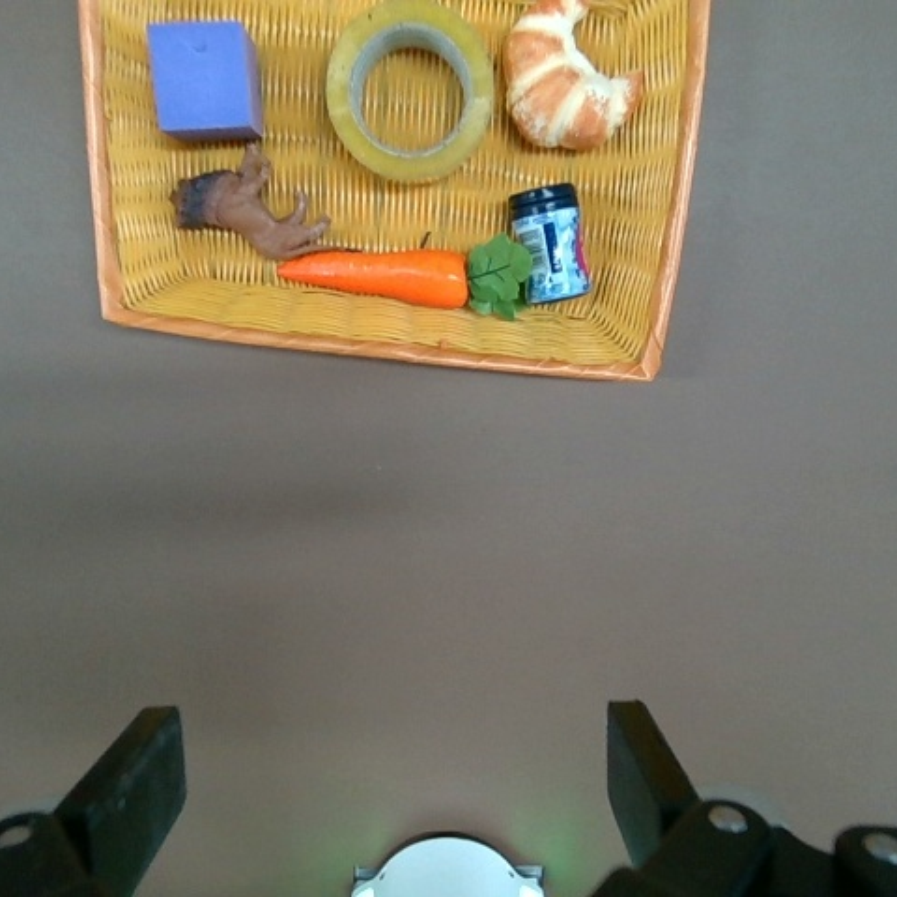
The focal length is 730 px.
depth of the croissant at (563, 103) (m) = 0.48
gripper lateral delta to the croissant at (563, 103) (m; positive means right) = +0.09
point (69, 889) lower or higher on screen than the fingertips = lower
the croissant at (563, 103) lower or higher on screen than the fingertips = higher
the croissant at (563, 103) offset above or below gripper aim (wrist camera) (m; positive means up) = +0.25
